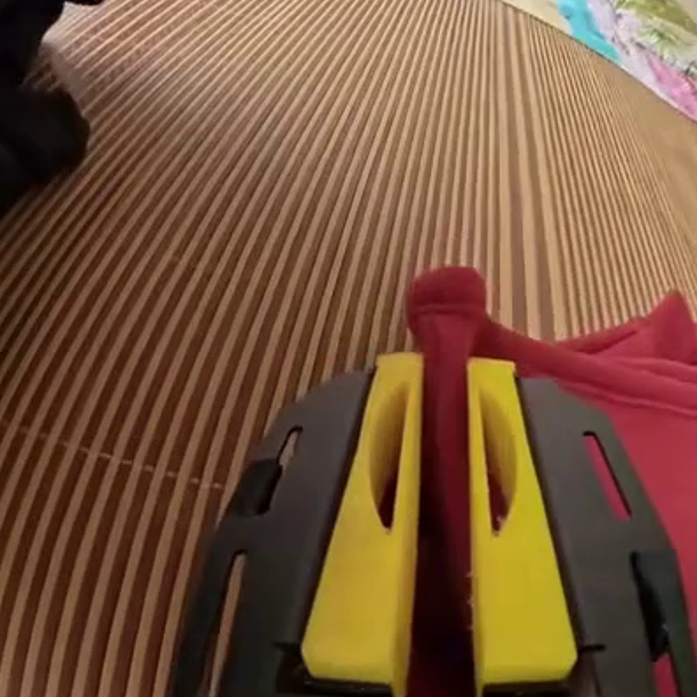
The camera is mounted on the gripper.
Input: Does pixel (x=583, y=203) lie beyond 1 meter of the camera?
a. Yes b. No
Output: b
